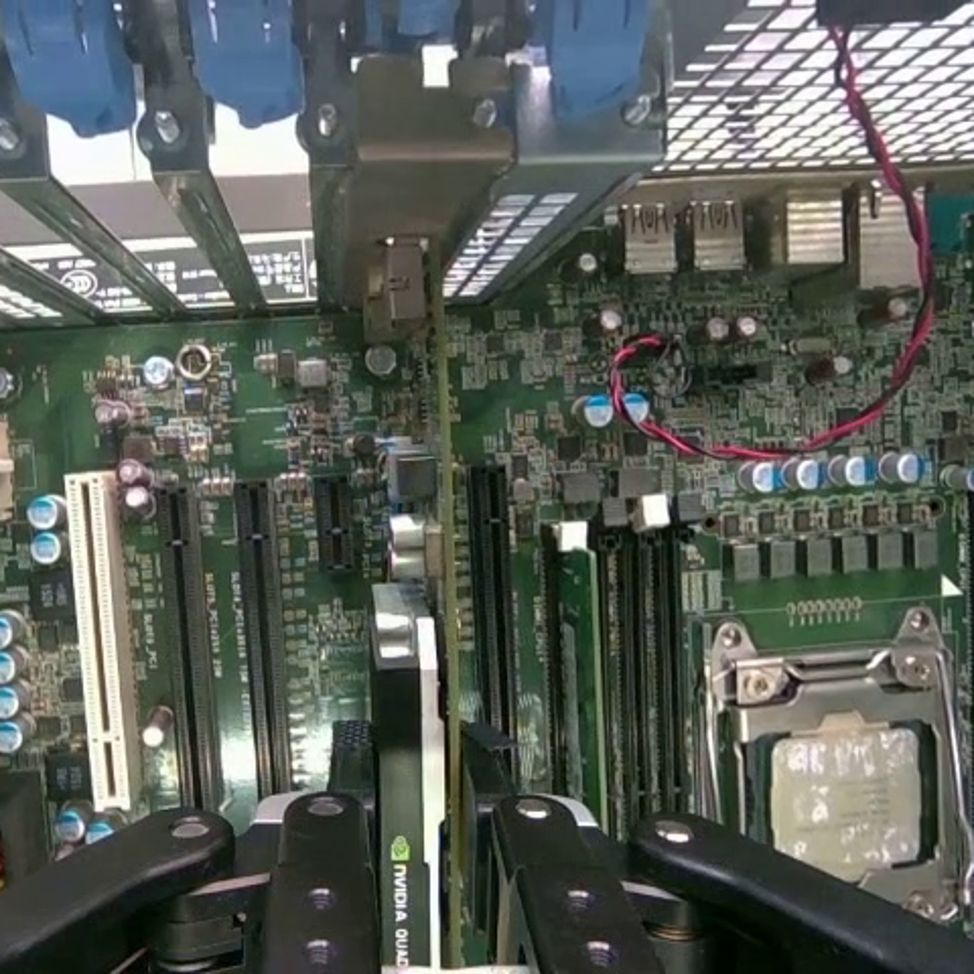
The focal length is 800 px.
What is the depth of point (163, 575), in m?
0.210
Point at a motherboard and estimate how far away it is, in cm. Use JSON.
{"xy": [258, 404], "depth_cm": 21.2}
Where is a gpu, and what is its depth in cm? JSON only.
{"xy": [410, 672], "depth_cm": 13.1}
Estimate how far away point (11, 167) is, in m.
0.101
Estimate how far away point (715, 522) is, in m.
0.220
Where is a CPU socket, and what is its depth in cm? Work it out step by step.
Pixel: (837, 782)
Edges: (710, 780), (959, 762)
Span in pixels = √((959 - 710)² + (780 - 762)²) = 250 px
Actual span ≈ 7.2 cm
Distance = focal length × actual span / span in pixels = 800 × 7.2 / 250 = 23.0 cm
